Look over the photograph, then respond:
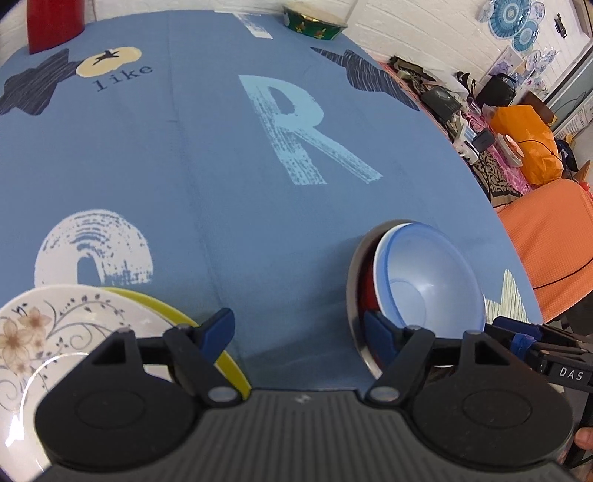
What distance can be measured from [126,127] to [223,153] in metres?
0.110

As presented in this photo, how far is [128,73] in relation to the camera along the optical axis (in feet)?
0.830

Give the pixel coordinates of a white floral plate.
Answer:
(56, 334)

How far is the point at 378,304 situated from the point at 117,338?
5.22 inches

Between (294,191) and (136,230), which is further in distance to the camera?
(294,191)

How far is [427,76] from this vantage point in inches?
32.43

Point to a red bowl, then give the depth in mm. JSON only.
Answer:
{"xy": [365, 293], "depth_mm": 164}

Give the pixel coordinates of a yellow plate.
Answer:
[167,312]

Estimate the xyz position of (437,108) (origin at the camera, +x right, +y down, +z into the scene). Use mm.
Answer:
(383, -402, 669)

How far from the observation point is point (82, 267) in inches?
5.85

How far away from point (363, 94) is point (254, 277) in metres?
0.367

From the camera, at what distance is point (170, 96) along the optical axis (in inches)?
9.96

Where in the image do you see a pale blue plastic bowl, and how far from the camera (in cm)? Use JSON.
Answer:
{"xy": [430, 282], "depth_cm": 21.4}

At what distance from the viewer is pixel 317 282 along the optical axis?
21.1 cm

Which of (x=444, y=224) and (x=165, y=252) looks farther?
(x=444, y=224)

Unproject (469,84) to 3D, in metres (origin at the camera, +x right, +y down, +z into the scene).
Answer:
(0.715, -0.711, 0.900)

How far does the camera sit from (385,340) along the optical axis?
4.44 inches

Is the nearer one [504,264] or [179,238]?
[179,238]

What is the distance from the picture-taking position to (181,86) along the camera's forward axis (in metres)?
0.267

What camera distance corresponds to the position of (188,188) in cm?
20.9

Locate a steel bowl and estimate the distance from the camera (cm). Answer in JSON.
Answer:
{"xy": [352, 274], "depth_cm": 17.2}

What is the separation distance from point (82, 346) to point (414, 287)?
9.68 inches
